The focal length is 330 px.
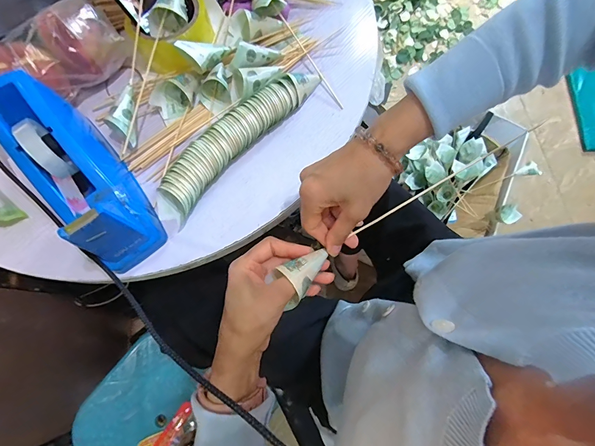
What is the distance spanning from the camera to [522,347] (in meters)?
0.175

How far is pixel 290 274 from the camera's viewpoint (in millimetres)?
316

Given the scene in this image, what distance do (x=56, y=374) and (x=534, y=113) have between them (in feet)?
5.407

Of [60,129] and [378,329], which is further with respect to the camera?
[60,129]

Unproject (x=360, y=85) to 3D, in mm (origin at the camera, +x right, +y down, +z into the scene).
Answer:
(83, -180, 433)

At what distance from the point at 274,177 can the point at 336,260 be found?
24.91 inches

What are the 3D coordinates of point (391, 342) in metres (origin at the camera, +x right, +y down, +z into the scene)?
(0.076, 0.096, 0.265)

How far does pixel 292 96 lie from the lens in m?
0.402

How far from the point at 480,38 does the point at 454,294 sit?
7.68 inches

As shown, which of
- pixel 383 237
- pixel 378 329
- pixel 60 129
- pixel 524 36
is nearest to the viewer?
pixel 524 36

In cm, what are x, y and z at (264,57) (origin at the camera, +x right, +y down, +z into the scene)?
(-4.2, -21.0, 42.1)

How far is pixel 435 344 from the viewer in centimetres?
22.5

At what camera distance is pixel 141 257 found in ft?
1.208

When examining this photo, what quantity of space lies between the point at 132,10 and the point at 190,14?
0.068 m

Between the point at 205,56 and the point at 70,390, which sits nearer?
the point at 205,56

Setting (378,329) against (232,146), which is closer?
(378,329)

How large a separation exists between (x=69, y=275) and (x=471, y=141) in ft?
2.714

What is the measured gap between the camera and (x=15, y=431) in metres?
0.622

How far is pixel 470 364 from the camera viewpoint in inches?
7.59

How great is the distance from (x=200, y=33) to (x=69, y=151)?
0.752ft

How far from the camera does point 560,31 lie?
0.752 ft

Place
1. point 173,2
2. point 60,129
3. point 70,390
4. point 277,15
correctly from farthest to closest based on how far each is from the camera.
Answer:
1. point 70,390
2. point 277,15
3. point 173,2
4. point 60,129

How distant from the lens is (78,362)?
2.597ft
